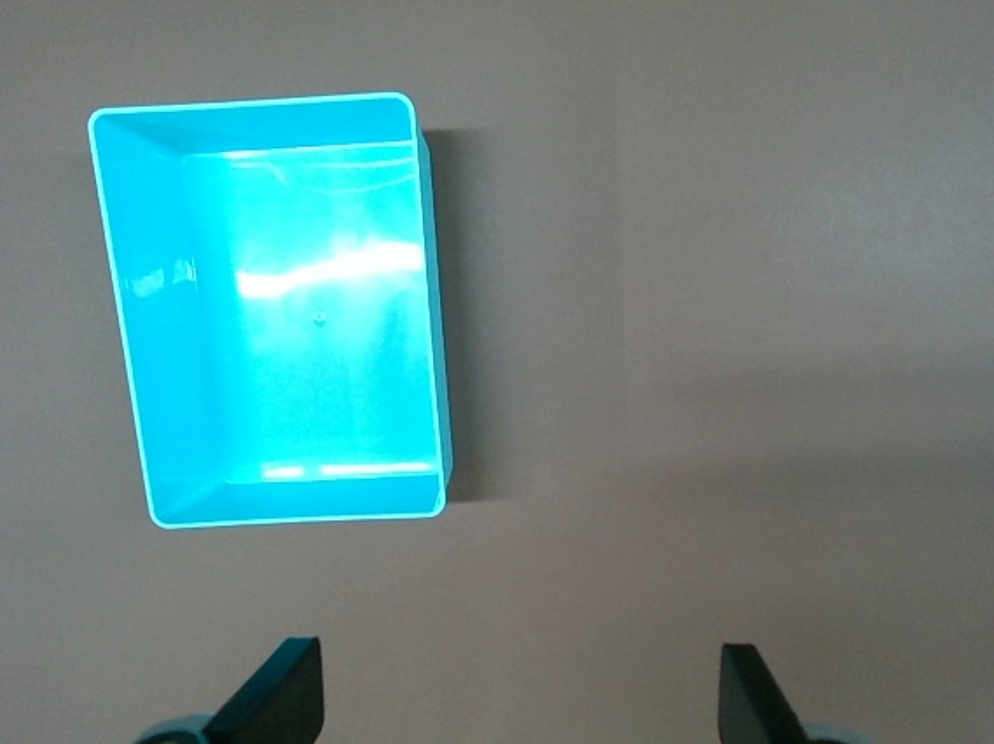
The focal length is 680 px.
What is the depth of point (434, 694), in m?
0.68
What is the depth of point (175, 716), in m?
0.68
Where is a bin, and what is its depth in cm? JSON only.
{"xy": [175, 313], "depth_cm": 59.2}
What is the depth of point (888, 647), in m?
0.67
